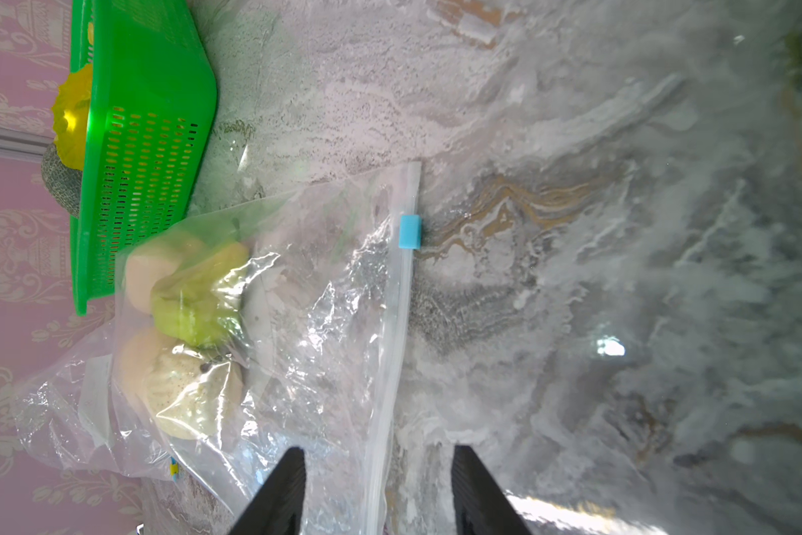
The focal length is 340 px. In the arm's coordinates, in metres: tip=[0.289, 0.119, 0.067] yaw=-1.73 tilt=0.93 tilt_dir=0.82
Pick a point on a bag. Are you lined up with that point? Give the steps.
Bag: at (262, 298)
Where the gripper would land if lowered vertically: (485, 413)
Gap right in the picture: about -0.194 m
Gap up in the picture: about 0.033 m
Picture right, in the arm's axes = (cos(yaw), sin(yaw)) = (cos(-1.73), sin(-1.73)) = (-0.159, -0.987)
Picture up, in the arm's axes = (-sin(yaw), cos(yaw)) = (0.987, -0.159)
Move = gap right * picture right + gap up * picture up = -0.194 * (-0.159, -0.987) + 0.033 * (0.987, -0.159) = (0.063, 0.186) m
New position = tip + move = (0.289, 0.119) + (0.063, 0.186) = (0.352, 0.305) m
Length of the move = sqrt(0.063^2 + 0.186^2) = 0.196 m
Lined up (within 0.02 m)? 0.196 >= 0.02, so no
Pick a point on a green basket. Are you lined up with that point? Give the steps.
Green basket: at (155, 88)
Where the gripper would land if lowered vertically: (485, 413)
Gap right in the picture: about -0.266 m
Gap up in the picture: about 0.196 m
Picture right, in the arm's axes = (cos(yaw), sin(yaw)) = (cos(-1.73), sin(-1.73)) = (-0.159, -0.987)
Picture up, in the arm's axes = (-sin(yaw), cos(yaw)) = (0.987, -0.159)
Move = gap right * picture right + gap up * picture up = -0.266 * (-0.159, -0.987) + 0.196 * (0.987, -0.159) = (0.236, 0.231) m
New position = tip + move = (0.289, 0.119) + (0.236, 0.231) = (0.525, 0.350) m
Length of the move = sqrt(0.236^2 + 0.231^2) = 0.330 m
Lined up (within 0.02 m)? 0.330 >= 0.02, so no
